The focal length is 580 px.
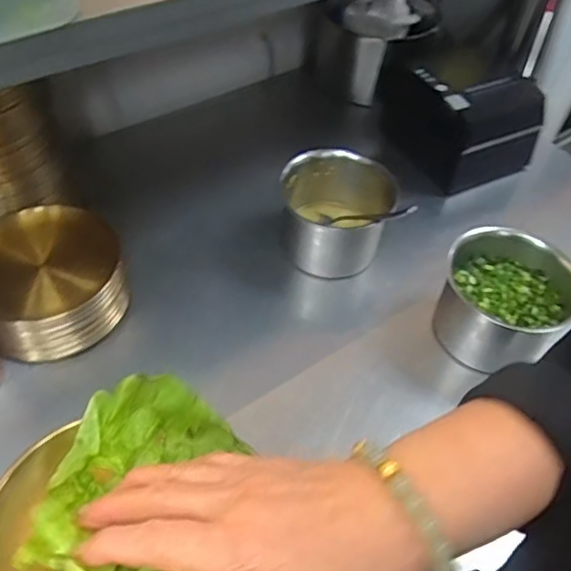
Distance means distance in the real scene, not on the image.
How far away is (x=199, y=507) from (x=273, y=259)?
0.476 metres

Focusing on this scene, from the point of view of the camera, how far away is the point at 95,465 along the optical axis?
31.4cm

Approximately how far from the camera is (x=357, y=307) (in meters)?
0.699

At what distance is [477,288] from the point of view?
64.3 cm

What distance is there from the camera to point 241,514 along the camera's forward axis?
0.251 m

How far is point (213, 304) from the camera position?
2.185ft

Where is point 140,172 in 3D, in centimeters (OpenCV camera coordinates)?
(-23.5, -18.3, 93.9)

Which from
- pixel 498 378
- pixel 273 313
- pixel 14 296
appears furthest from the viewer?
pixel 273 313

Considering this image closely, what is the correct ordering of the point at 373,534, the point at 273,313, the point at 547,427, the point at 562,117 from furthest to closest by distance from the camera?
the point at 562,117 > the point at 273,313 > the point at 547,427 > the point at 373,534

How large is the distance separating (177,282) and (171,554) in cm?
45.8

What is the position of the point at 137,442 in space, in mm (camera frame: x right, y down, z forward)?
(-86, 91, 341)

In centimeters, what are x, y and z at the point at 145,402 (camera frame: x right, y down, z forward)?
(-8.4, 7.0, 35.1)

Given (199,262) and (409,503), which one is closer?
(409,503)

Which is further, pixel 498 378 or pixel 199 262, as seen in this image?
pixel 199 262

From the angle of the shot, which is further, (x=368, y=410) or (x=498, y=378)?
(x=368, y=410)

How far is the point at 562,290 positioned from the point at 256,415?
0.361 m

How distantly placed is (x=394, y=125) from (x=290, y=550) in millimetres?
695

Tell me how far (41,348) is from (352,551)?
46.0 cm

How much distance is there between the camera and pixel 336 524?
250 mm

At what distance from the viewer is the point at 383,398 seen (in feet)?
2.010

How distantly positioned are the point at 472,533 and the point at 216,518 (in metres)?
0.110

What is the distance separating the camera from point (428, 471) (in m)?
0.263

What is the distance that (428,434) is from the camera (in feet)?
0.929
